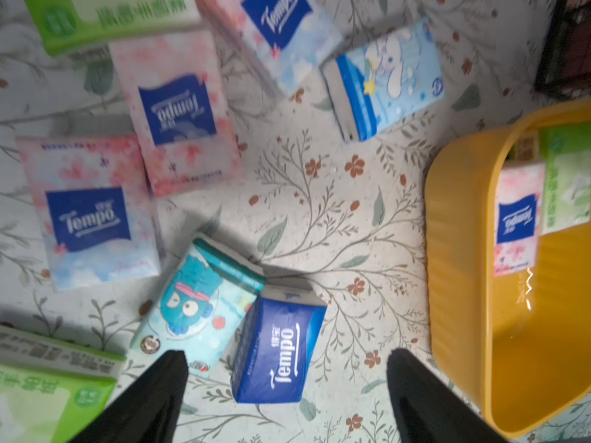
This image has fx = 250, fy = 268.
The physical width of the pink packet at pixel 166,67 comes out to 4.9 centimetres.
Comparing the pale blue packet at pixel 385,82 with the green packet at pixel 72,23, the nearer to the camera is the green packet.
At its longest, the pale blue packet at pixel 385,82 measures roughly 7.4 centimetres.
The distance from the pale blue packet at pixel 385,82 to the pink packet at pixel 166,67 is 13.1 centimetres.
